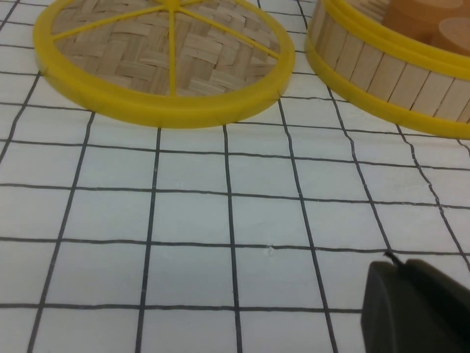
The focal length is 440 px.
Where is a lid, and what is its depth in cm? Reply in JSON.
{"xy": [165, 58], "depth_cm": 33.3}
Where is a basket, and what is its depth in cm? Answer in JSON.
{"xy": [419, 74], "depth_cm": 33.5}
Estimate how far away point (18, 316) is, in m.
0.21
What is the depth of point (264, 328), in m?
0.23
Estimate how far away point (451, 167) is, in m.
0.34
